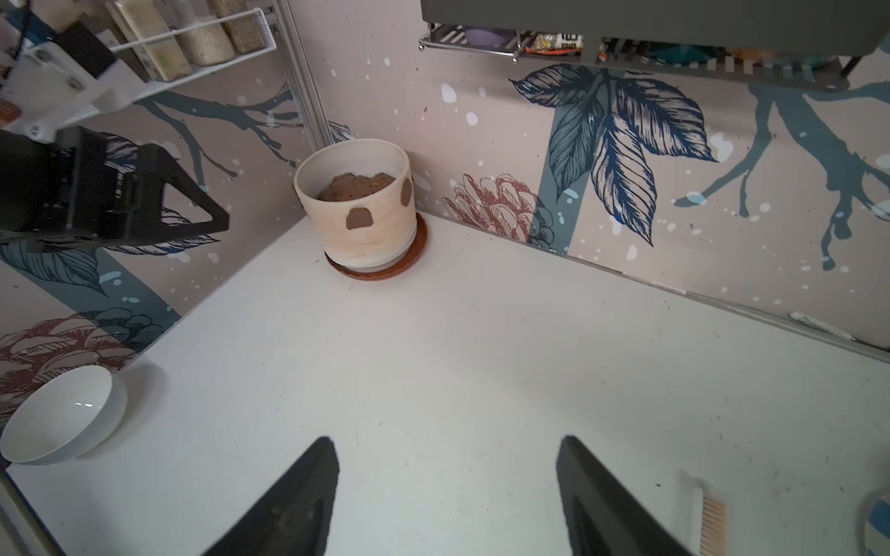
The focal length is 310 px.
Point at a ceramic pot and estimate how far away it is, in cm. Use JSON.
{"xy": [366, 230], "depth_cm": 52.7}
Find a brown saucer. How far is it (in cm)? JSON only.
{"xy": [412, 253], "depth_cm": 63.1}
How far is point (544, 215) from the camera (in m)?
0.65
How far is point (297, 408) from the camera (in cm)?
46.6
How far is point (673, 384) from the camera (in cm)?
46.4
